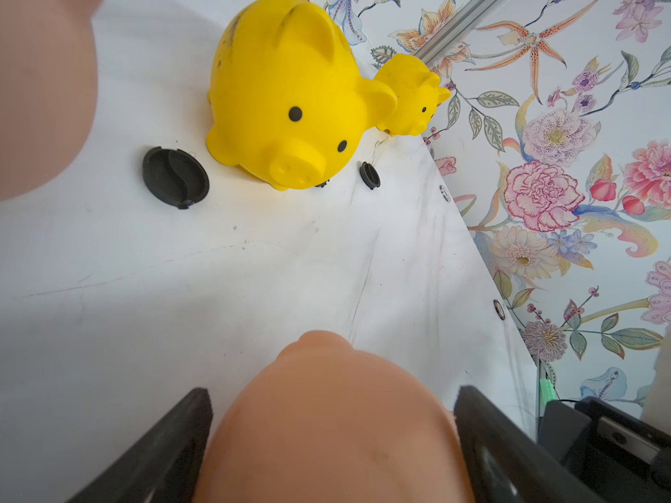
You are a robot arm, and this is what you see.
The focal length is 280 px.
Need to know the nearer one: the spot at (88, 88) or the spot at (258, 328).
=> spot at (88, 88)
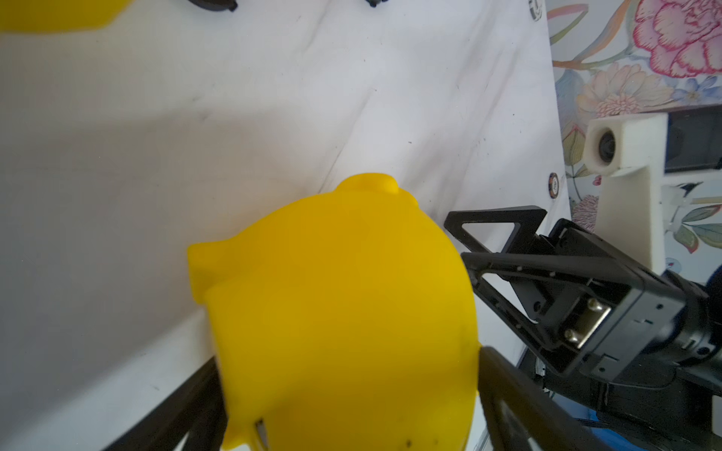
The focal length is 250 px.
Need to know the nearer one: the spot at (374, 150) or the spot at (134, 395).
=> spot at (134, 395)
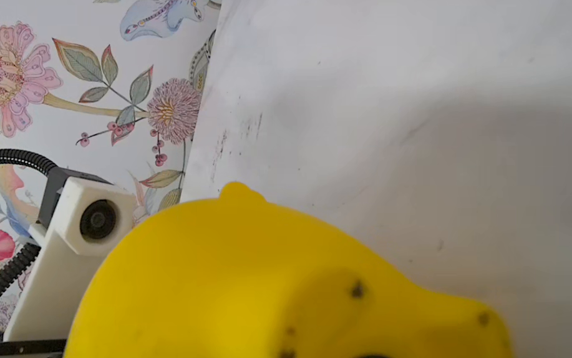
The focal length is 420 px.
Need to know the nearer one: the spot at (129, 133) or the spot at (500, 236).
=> spot at (500, 236)
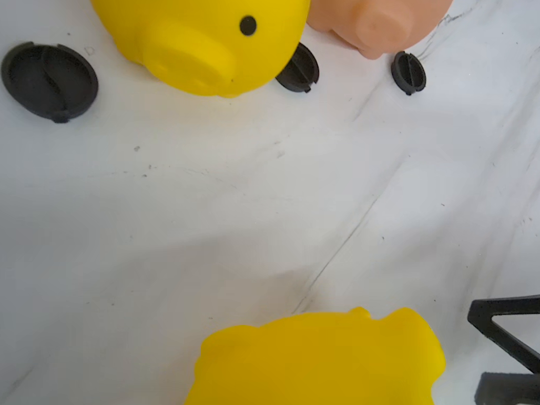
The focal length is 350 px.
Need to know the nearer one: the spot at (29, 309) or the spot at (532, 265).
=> spot at (29, 309)
